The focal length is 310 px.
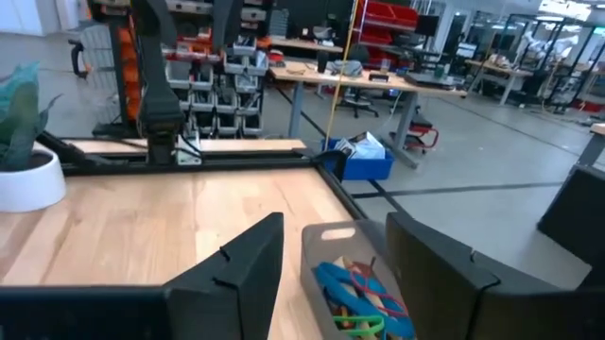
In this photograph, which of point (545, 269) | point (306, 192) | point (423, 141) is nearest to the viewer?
point (306, 192)

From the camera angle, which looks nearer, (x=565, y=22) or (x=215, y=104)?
(x=215, y=104)

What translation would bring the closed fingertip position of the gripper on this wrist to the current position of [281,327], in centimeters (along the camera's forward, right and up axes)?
(27.6, -4.0, -17.7)

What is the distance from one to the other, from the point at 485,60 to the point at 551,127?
1547mm

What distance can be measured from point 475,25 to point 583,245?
14.451 feet

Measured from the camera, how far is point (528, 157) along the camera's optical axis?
11.890ft

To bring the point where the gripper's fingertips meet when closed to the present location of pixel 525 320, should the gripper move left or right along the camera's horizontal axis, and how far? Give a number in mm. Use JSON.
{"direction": "right", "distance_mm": 24}

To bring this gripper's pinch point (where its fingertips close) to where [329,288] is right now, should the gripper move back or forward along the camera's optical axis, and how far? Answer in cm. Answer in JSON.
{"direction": "forward", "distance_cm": 30.8}

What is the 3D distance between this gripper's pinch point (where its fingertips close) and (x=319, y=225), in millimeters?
352

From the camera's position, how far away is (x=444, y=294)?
0.229ft

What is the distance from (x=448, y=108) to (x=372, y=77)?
3.253m

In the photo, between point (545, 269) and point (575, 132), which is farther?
point (575, 132)

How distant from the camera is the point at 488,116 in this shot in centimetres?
509.3

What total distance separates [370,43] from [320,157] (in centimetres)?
446.9

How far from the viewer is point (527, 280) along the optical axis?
0.061 meters

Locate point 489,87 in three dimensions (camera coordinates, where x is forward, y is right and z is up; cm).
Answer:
(586.9, 356.8, 165.0)

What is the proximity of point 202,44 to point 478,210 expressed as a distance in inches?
95.93

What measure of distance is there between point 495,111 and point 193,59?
5.304m

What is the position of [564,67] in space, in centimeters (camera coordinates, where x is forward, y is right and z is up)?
(505.4, 433.9, 175.5)

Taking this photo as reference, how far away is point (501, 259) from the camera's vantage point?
189.7cm

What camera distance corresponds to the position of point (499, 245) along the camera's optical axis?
6.641 feet

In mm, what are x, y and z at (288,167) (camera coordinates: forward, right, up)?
(771, -39, 13)

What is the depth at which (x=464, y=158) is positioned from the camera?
3347 mm

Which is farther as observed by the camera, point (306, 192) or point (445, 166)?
point (445, 166)

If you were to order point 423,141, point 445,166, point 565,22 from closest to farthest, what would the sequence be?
1. point 445,166
2. point 423,141
3. point 565,22

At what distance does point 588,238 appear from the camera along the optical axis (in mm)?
1939

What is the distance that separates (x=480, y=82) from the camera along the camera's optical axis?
5.897 meters
